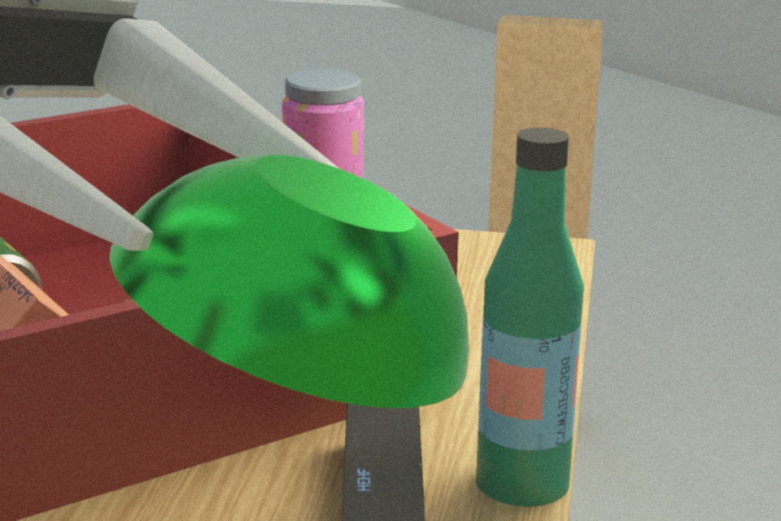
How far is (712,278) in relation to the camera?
311.8cm

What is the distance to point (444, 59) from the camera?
4788 mm

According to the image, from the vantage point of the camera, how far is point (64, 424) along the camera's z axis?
0.88m

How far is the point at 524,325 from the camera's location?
856mm

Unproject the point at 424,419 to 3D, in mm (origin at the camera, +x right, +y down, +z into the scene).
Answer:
(23, 110, 1004)

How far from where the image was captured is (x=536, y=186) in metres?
0.84

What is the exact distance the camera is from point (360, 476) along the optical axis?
2.808 feet

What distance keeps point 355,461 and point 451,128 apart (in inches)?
128.40

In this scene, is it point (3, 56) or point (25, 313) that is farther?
point (25, 313)

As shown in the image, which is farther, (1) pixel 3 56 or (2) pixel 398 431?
(2) pixel 398 431

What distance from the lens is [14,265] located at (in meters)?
1.07

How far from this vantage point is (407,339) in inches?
11.75

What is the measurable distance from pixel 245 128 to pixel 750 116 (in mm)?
4037

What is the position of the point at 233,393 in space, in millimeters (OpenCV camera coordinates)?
(-102, 86, 939)

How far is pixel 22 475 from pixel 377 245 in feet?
2.04

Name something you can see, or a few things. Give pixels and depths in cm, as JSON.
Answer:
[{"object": "bowl", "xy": [303, 282], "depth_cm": 29.0}]

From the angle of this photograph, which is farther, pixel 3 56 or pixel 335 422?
pixel 335 422

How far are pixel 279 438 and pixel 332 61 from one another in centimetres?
385.0
